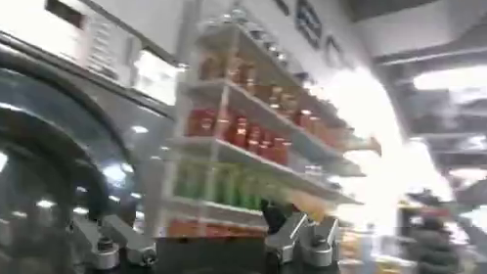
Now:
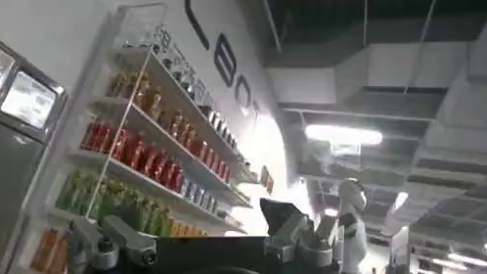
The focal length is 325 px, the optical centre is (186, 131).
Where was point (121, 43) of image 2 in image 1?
[204, 26]
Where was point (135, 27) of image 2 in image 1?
[214, 7]
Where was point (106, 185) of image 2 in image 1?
[216, 168]
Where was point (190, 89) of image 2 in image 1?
[281, 58]
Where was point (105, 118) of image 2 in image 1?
[204, 103]
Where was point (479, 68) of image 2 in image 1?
out of view
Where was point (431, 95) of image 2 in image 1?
out of view
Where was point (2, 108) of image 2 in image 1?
[137, 88]
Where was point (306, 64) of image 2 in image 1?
[405, 4]
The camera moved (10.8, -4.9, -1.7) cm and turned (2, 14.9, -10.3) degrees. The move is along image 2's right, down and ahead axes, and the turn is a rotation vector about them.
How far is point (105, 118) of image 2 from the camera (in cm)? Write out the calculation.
In image 1: (204, 103)
Lens distortion: small
Without the rotation = (204, 103) rotated by (-2, -14.9, 10.3) degrees = (123, 110)
Parallax in x = 123 - 105 = 18 px
Pixels from centre = 123 - 186 = -63 px
Depth = (focal length · move right - pixels from centre · move ahead) / parallax = (325 · 10.8 - (-63) · (-1.7)) / 18 = (3510 - 107.1) / 18 = 3402.9 / 18 = 189.1 cm
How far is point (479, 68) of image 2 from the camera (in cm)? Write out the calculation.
In image 1: out of view, so can't triangulate
Estimated depth ≈ 386.4 cm
